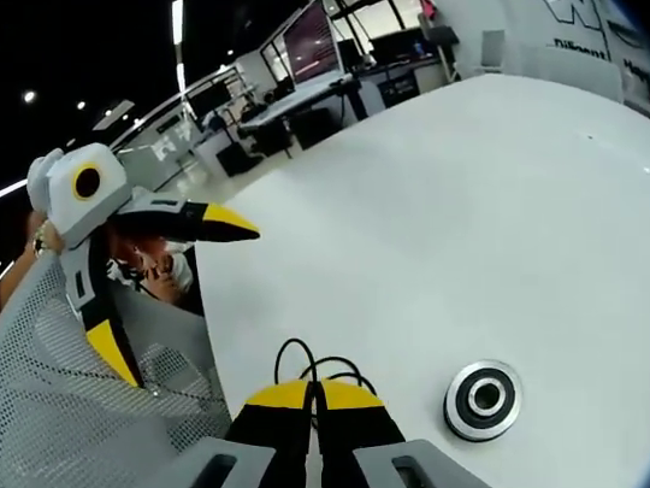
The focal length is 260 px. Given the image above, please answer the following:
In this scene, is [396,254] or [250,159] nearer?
[396,254]

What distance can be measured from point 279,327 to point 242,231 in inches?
3.22

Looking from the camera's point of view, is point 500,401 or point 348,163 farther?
point 348,163

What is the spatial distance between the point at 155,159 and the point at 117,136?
108.3 cm

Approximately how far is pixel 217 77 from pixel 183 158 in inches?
68.39

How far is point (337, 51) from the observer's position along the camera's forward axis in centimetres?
45.8

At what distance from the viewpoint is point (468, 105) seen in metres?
0.435

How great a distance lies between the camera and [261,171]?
292.8 cm

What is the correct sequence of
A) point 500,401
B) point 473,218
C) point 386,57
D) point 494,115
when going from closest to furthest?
point 500,401, point 473,218, point 494,115, point 386,57

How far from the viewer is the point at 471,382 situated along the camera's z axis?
0.096m

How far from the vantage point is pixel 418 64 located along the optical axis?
165.0cm

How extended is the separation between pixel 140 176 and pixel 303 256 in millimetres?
5365

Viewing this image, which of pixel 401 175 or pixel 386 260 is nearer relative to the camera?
pixel 386 260

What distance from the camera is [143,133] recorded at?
12.076 ft

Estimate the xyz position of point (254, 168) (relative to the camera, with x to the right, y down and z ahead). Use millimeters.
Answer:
(-929, -1017, 3199)

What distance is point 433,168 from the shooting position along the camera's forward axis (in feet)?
0.939

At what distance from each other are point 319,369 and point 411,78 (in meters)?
2.249

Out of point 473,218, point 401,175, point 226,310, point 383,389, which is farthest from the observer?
point 401,175

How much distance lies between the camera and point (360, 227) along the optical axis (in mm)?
252

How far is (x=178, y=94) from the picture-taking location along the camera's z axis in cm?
371.1

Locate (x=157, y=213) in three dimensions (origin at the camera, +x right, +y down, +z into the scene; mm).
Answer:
(-137, -26, 176)

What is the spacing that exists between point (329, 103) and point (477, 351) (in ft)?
7.961

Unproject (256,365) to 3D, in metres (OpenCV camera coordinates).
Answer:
(-0.051, 0.092, 0.173)
